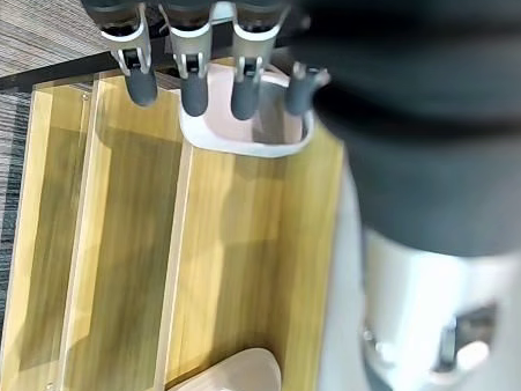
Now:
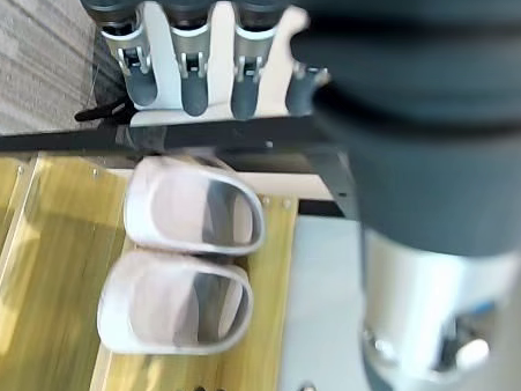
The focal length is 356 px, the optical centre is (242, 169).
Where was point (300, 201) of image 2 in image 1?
hidden
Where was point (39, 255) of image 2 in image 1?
[113, 166]
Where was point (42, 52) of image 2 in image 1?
out of view
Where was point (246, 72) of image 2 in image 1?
on the gripper
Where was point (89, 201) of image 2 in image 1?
[148, 119]
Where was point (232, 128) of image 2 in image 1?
hidden
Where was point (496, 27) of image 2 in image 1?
on the gripper
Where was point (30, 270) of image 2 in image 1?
[108, 179]
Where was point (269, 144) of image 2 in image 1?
hidden
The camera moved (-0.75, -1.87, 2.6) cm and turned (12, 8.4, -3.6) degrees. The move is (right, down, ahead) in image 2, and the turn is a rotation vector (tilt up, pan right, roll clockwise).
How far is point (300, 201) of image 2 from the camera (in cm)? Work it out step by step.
Same point in image 1: hidden, so can't triangulate
Depth by eye: about 48.5 cm
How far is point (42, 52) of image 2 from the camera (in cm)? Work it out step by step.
Same point in image 1: out of view, so can't triangulate
Depth by eye: about 69.0 cm
